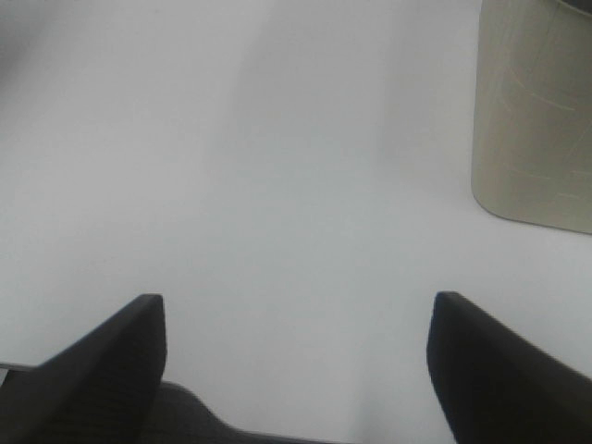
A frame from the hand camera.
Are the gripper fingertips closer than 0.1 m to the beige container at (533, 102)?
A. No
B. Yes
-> A
